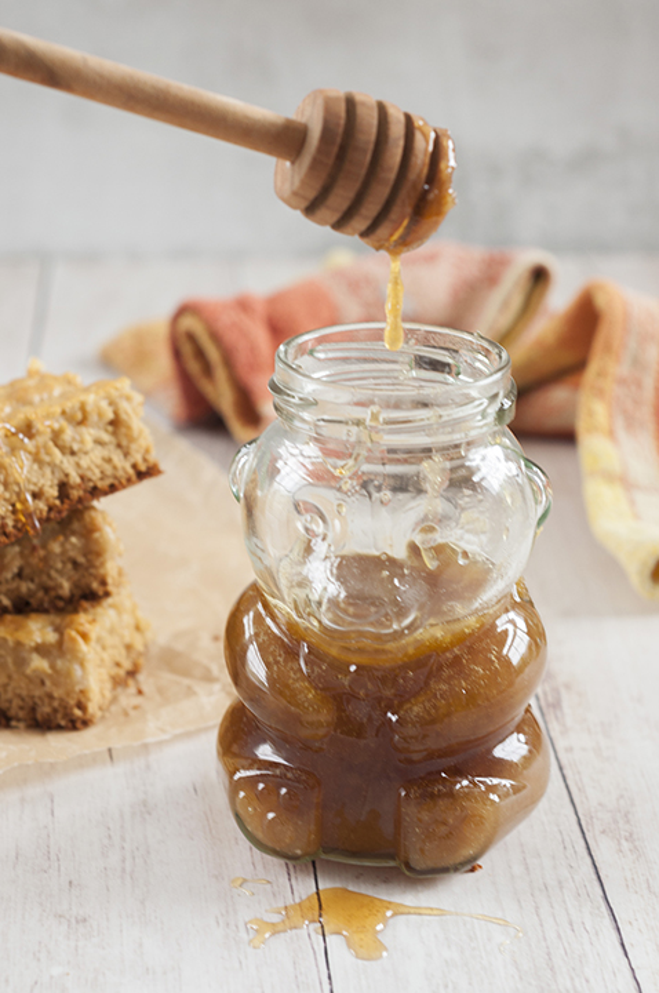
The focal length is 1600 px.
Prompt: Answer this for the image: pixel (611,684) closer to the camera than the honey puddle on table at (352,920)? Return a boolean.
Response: false

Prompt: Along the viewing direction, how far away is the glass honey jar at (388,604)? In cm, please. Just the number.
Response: 36.1

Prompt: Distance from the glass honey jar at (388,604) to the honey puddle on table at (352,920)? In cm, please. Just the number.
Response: 7.0

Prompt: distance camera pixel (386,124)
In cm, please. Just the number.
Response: 34.2

